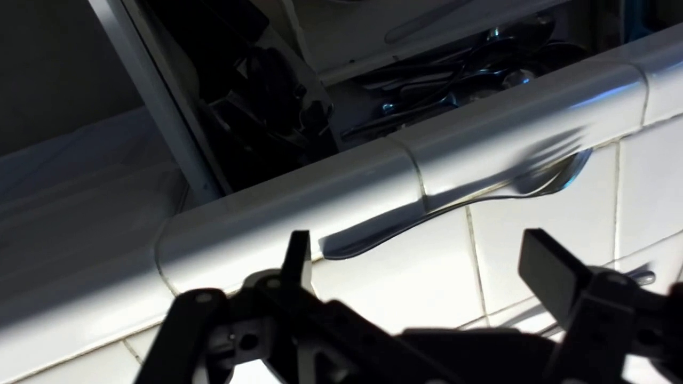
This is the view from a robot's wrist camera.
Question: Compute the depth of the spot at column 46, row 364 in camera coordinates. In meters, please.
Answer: about 0.226 meters

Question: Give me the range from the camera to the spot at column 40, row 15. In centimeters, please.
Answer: about 91.9 centimeters

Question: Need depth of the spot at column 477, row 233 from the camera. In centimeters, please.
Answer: about 25.7 centimeters

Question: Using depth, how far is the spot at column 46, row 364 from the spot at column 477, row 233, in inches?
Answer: about 10.7 inches

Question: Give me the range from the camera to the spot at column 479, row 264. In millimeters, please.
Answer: about 268 millimeters

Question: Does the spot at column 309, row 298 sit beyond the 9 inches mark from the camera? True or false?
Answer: false

